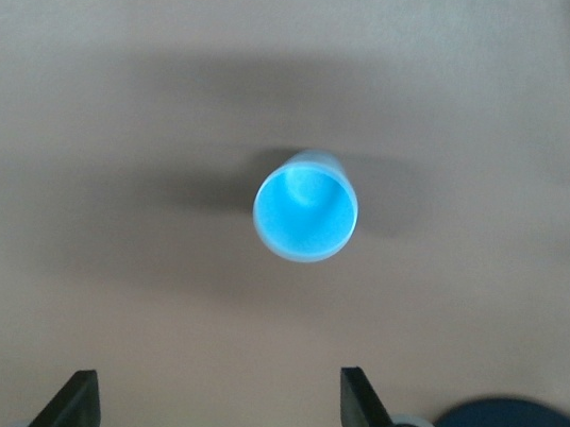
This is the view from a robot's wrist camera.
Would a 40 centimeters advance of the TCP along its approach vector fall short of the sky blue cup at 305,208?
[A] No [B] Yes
[A]
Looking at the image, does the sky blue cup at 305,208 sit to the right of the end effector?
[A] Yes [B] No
[A]
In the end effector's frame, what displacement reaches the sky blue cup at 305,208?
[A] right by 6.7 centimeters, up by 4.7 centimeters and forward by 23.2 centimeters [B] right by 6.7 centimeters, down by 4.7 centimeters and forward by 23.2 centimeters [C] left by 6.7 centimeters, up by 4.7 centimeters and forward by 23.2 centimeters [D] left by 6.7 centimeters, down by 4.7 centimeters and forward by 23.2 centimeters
[A]
